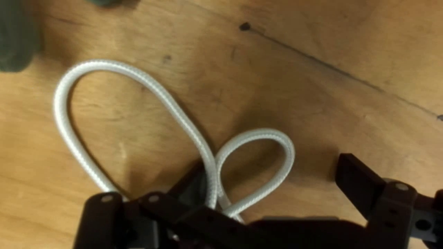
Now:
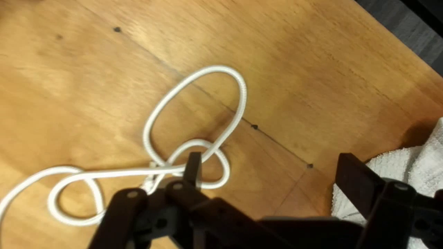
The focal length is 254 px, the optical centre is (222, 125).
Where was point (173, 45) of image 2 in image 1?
[321, 32]
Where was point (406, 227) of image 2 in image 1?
on the gripper
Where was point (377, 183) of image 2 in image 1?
on the gripper
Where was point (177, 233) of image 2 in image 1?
on the gripper
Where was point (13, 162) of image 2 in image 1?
out of view
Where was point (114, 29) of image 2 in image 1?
[239, 29]
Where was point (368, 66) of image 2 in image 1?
out of view
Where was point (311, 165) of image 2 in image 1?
out of view
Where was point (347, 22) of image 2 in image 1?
out of view
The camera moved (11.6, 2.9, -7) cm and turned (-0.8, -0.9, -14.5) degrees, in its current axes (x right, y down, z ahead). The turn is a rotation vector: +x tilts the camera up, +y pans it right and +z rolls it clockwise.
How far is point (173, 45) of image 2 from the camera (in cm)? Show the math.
In image 1: (321, 32)
Lens distortion: small
Corrected for the turn = (321, 32) rotated by (0.8, 0.9, 14.5) degrees = (347, 56)
Shift in x = 347 − 173 = 174 px
Pixels from centre = 347 − 222 = 125 px
Depth = (focal length × move right − pixels from centre × move ahead) ÷ shift = (254 × 11.6 − 125 × (-7)) ÷ 174 = (2946.4 − (-875)) ÷ 174 = 3821.4 ÷ 174 = 22.0 cm
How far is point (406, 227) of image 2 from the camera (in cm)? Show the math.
In image 1: it moves with the camera, so can't triangulate
Estimated depth ≈ 8.3 cm
